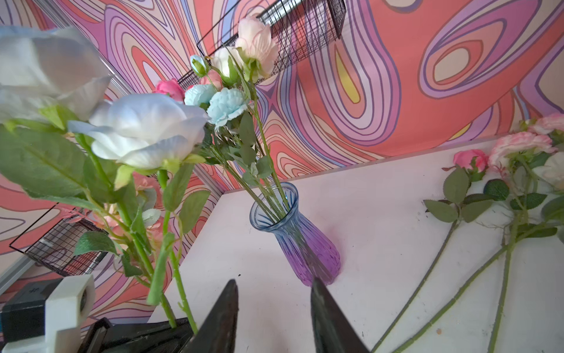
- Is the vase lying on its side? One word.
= No
- how far the blue-to-purple vase located at (x=307, y=244) from the surface at (x=389, y=93)
In cm, please. No need to be exact. Just the number.
= 41
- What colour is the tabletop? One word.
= White
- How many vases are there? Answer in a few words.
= Just one vase.
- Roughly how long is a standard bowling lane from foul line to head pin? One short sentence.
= It is about 18 metres long.
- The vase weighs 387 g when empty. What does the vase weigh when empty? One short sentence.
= The vase weighs 387 g when empty.
